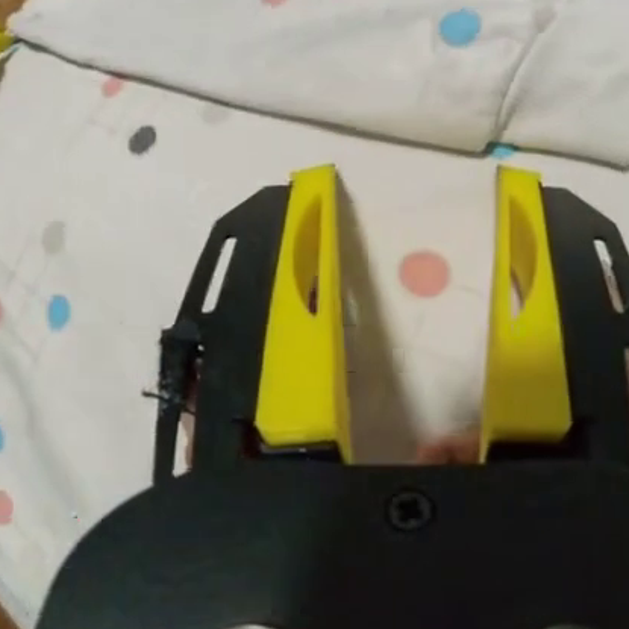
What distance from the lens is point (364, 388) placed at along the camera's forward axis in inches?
6.72

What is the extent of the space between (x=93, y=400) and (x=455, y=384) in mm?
176

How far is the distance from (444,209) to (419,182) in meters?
0.017

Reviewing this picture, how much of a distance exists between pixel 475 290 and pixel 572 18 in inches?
6.17

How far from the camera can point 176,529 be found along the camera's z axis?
0.058 metres

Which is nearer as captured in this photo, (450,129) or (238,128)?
(450,129)

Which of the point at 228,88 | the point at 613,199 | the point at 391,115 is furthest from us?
the point at 228,88

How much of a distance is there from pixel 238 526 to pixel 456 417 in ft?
0.393

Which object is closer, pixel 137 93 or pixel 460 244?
pixel 460 244

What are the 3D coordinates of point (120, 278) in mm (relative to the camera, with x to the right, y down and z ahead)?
(-102, -14, 217)

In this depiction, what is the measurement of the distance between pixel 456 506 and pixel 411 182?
0.150m

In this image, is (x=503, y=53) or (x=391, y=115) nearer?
(x=503, y=53)

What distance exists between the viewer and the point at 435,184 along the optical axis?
0.561ft

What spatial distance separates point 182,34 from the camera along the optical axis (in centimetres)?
23.3

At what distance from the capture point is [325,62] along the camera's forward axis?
197 millimetres

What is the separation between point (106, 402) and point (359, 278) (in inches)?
5.61

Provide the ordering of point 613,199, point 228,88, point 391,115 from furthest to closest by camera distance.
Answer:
point 228,88 → point 391,115 → point 613,199

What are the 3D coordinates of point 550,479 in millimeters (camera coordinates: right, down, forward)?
(30, 25, 52)

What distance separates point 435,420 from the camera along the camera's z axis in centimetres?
16.0

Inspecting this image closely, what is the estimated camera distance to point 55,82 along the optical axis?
0.893ft

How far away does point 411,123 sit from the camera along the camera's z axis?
175 millimetres

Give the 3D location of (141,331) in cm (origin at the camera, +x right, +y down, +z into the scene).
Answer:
(-8.5, 1.1, 20.8)

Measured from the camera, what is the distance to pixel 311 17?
0.674ft
